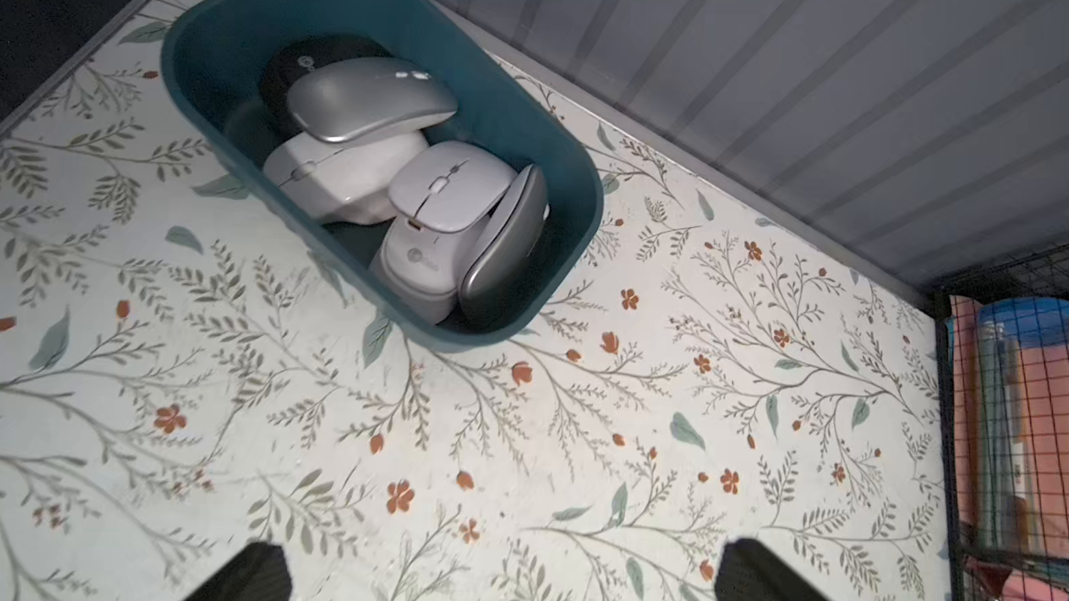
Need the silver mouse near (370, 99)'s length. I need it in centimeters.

Around 10.2 cm long.

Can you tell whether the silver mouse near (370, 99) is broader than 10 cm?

no

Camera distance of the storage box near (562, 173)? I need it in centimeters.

That's 31.8 cm.

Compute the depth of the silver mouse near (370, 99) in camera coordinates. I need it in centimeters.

28.1 cm.

